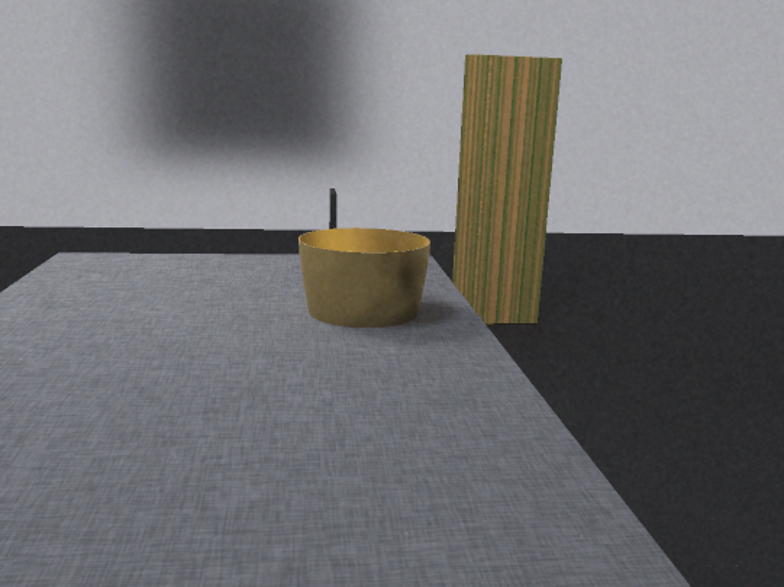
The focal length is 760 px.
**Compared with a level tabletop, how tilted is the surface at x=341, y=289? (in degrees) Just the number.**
82

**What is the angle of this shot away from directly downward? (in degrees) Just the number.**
75

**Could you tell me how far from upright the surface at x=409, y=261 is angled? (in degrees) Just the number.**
4

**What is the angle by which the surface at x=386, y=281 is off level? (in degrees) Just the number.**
83

